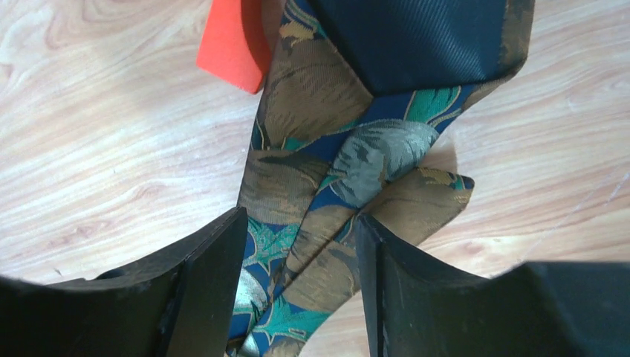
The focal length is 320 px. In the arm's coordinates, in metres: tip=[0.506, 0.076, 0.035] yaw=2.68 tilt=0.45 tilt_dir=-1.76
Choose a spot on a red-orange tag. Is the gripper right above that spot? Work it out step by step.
Red-orange tag: pixel (235, 41)
Going straight down, the gripper lands at: (301, 207)
Offset right in the picture ≈ -0.017 m
Offset up in the picture ≈ 0.075 m
Picture right, in the arm's axes = (cos(yaw), sin(yaw)) = (cos(2.68), sin(2.68)) = (-0.895, 0.445)
Picture up, in the arm's axes = (-sin(yaw), cos(yaw)) = (-0.445, -0.895)
Move = offset right * picture right + offset up * picture up = -0.017 * (-0.895, 0.445) + 0.075 * (-0.445, -0.895) = (-0.018, -0.075) m
Target = tip + move = (0.506, 0.076) + (-0.018, -0.075) = (0.488, 0.001) m
Length of the move = sqrt((-0.018)^2 + (-0.075)^2) = 0.077 m
Lined up (within 0.02 m)? 0.077 >= 0.02, so no
